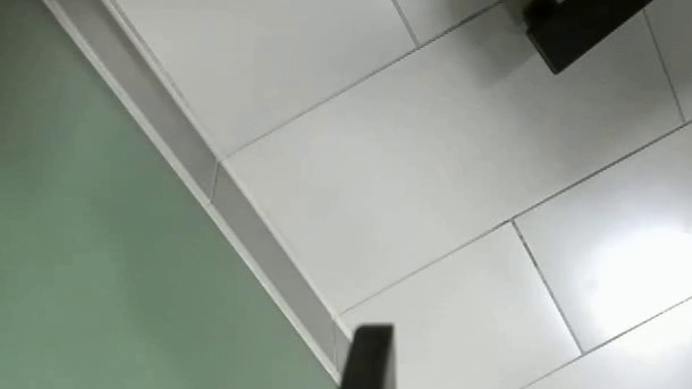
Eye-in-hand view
How far back from the lens is the spot at pixel 163,145?
Answer: 107.6 cm, roughly.
Distance, the spot at pixel 163,145 to the spot at pixel 436,295?
Answer: About 49.0 cm apart.
ok so the spot at pixel 592,285 and the spot at pixel 262,311, which one is further away from the camera in this shot
Answer: The spot at pixel 592,285 is more distant.
dist the spot at pixel 262,311 to the spot at pixel 583,158?
Answer: My estimate is 52.4 cm.
What is the true 3D distance from the spot at pixel 592,285 to the spot at pixel 667,67?
Answer: Estimated: 36.7 cm.
Give me the range from the camera to the spot at pixel 436,295.
Answer: 131.8 cm or so.
I'd like the distance from the camera to the spot at pixel 667,67.
Answer: Around 117.5 cm.
Is the spot at pixel 187,118 in excess of 200 cm from the lens?
Answer: no
